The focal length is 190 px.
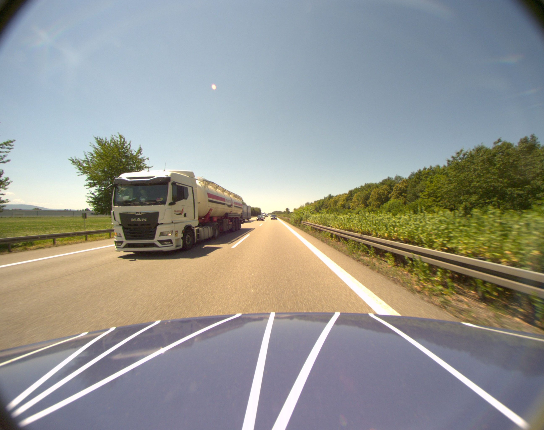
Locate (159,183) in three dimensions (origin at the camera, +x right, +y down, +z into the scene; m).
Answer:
(-4.54, -1.35, 7.64)

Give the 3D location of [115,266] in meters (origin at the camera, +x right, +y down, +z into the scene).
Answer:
(-5.52, 1.73, 6.71)

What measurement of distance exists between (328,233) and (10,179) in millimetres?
22569

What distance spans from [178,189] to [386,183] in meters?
77.8

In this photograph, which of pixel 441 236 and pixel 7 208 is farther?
pixel 7 208

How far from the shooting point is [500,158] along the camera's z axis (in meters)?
26.3

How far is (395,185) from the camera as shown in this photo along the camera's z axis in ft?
218

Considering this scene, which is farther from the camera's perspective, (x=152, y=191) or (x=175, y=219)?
(x=152, y=191)

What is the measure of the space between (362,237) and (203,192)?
28.2 ft

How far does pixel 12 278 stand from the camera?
222 inches

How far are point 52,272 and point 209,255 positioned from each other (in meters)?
4.78

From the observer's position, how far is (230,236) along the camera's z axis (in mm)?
15163

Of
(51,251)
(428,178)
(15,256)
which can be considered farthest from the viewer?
(428,178)

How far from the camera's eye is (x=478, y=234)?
3636 mm

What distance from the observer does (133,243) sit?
24.6 feet

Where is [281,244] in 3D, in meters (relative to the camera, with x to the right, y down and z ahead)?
(0.46, 1.48, 10.53)

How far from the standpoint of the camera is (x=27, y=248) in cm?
1109

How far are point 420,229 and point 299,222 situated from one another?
16718mm

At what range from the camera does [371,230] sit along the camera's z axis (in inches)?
256

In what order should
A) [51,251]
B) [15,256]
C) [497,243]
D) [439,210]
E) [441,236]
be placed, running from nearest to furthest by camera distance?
1. [497,243]
2. [441,236]
3. [15,256]
4. [51,251]
5. [439,210]

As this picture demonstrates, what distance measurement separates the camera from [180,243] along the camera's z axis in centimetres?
819

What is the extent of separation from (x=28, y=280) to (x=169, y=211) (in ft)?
13.3

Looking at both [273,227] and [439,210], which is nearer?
[273,227]
